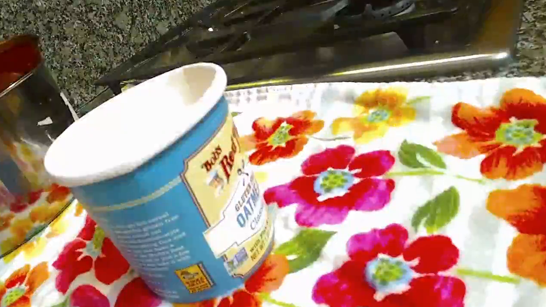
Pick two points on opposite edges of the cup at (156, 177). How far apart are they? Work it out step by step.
Physical span: about 11.4 cm
Endpoints: (123, 91), (205, 300)
Span in the image = sqrt((205 - 123)^2 + (300 - 91)^2) = 225 px
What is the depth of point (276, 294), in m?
0.17
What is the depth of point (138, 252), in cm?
17.4
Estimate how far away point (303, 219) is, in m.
0.21
